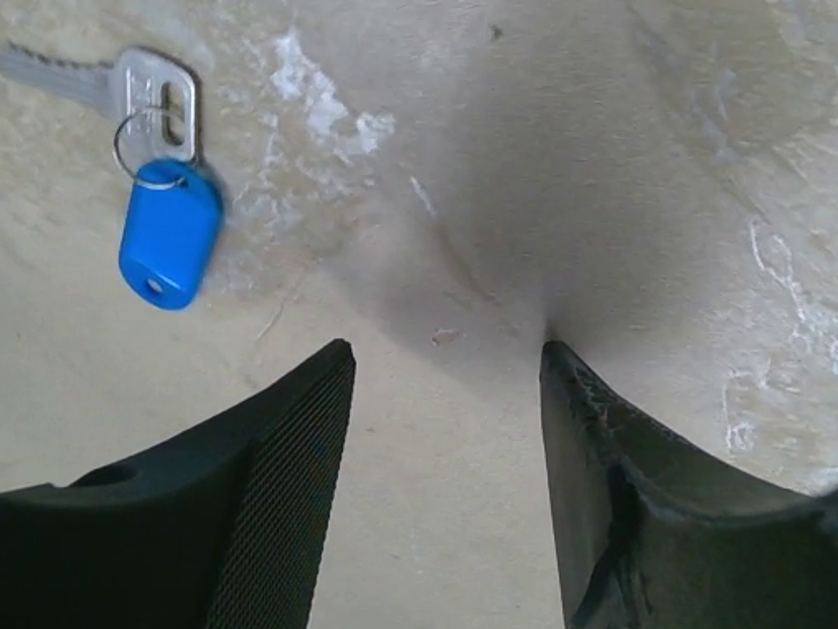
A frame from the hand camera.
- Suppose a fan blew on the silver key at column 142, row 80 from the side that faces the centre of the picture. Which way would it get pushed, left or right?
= left
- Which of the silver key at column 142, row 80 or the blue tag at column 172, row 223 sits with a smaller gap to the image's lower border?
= the blue tag
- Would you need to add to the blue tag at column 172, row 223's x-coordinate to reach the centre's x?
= yes
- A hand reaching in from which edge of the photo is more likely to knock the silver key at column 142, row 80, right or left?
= left
